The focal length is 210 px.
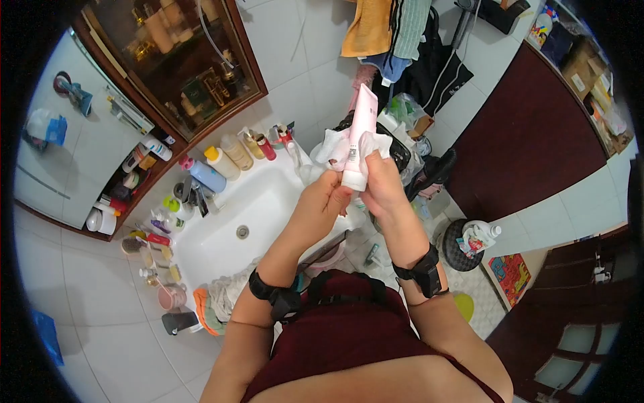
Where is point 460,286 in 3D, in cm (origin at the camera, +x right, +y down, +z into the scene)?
(96.3, 58.7, 121.9)

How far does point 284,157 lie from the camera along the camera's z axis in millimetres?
784

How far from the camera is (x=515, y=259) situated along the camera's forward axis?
113.1 centimetres

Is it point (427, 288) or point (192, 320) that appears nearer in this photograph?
point (427, 288)

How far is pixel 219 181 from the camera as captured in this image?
713 millimetres

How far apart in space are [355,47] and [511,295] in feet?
6.25

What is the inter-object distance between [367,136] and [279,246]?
0.19 m

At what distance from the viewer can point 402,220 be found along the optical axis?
285 millimetres

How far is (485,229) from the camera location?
0.84 meters

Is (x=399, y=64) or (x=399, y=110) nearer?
(x=399, y=64)

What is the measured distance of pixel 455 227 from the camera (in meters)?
1.08

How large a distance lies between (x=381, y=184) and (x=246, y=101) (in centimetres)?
43.5

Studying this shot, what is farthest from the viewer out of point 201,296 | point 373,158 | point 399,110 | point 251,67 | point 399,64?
point 399,110

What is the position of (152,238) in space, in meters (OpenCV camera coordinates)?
(-0.729, 0.133, 0.613)

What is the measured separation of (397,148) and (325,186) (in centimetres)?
49.8

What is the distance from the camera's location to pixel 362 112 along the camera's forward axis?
24.8cm

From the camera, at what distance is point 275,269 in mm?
281

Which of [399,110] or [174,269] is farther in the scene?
[399,110]

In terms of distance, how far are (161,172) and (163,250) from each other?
1.372 feet

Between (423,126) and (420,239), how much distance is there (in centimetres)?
84.0

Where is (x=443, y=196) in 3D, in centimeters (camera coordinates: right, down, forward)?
(73.0, -6.5, 118.5)

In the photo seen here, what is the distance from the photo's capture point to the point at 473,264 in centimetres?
101.6

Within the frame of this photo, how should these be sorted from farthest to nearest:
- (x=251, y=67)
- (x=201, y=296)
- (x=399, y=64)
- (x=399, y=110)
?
(x=399, y=110), (x=201, y=296), (x=399, y=64), (x=251, y=67)
